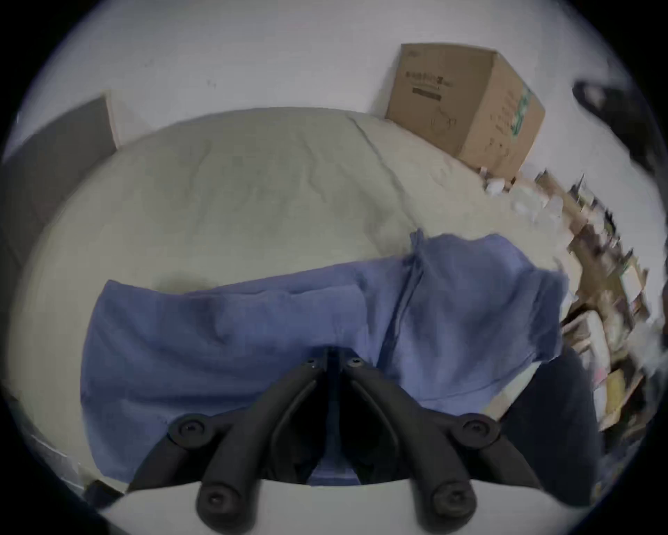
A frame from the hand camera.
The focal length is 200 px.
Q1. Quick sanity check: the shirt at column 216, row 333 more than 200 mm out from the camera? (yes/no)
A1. no

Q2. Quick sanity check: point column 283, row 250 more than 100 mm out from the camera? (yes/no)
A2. yes

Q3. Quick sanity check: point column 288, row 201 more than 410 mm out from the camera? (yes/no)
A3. no

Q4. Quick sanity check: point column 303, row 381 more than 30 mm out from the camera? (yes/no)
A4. yes

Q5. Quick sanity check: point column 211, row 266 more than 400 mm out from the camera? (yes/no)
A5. no

